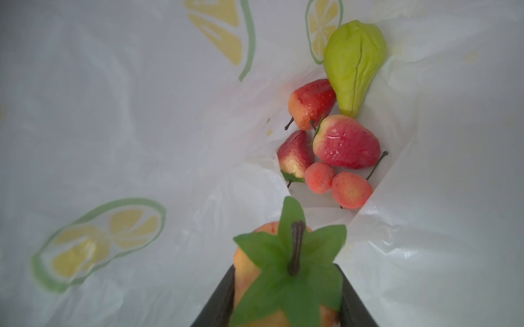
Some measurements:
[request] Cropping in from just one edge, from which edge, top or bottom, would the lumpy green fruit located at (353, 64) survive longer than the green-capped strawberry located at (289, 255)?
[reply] Bottom.
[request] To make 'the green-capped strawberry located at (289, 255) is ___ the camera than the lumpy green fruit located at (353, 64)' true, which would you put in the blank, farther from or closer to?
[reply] Closer to.
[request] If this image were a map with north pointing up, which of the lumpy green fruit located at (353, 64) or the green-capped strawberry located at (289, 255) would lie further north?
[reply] The lumpy green fruit.
